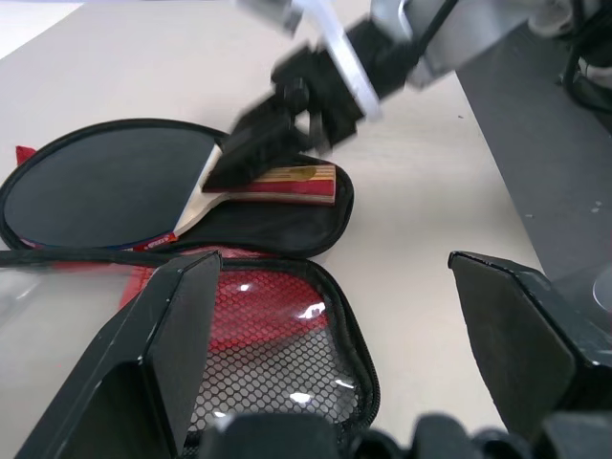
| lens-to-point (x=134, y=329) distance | 6 cm |
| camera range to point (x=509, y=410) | 8 cm |
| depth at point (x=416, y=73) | 22 cm |
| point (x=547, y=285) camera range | 7 cm |
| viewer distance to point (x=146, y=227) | 25 cm |
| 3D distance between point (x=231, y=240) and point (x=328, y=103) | 10 cm |
